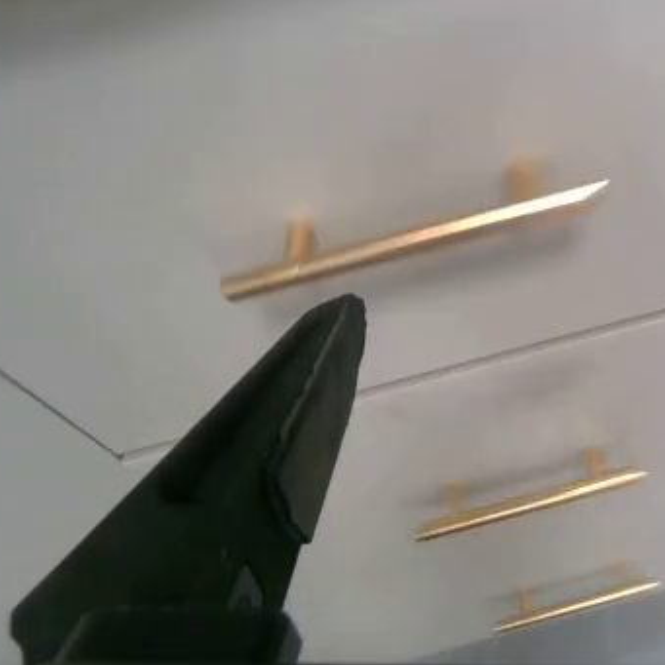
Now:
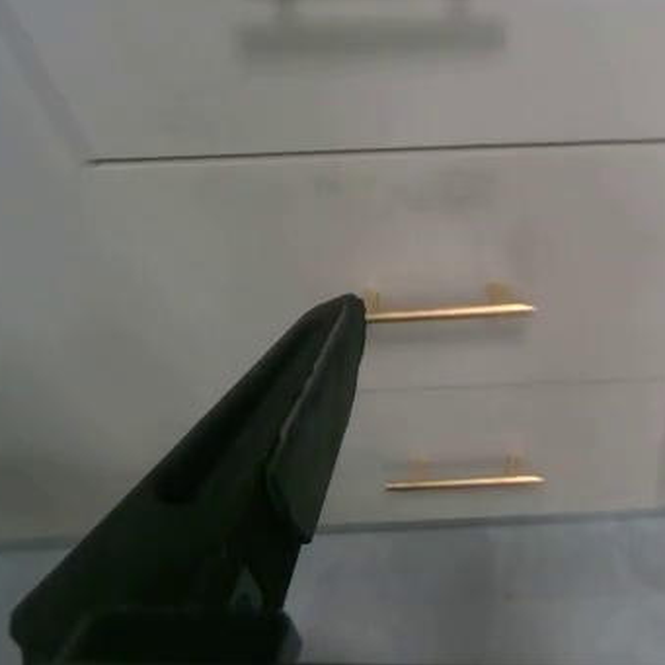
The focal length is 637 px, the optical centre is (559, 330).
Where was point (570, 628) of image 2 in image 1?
out of view
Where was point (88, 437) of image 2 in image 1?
out of view
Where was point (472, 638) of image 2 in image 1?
out of view
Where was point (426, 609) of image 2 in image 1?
out of view
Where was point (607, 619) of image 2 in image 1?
out of view
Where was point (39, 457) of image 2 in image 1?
out of view
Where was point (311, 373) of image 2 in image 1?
on the gripper
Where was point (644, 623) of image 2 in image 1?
out of view
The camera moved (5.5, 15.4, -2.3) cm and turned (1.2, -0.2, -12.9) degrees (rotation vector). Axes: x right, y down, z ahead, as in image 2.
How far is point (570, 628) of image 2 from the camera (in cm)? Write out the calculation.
Same point in image 1: out of view, so can't triangulate
Depth: about 70.0 cm
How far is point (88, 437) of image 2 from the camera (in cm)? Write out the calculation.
Same point in image 1: out of view, so can't triangulate
Depth: about 59.5 cm
